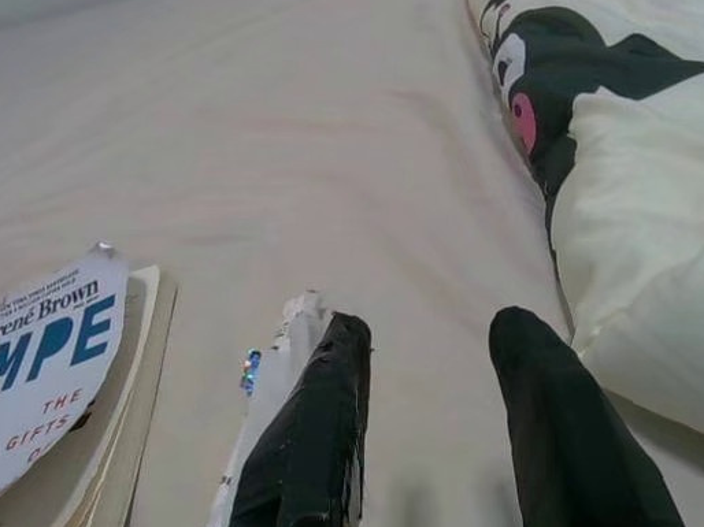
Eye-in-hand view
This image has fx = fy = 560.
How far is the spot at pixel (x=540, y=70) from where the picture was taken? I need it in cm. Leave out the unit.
33.9
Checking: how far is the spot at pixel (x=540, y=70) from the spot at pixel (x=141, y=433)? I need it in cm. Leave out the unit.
30.5
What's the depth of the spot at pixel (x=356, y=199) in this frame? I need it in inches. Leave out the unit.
14.7
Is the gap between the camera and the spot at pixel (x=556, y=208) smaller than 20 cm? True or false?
False.
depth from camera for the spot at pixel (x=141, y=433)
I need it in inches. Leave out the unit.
11.0
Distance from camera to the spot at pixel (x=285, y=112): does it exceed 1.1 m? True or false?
False.
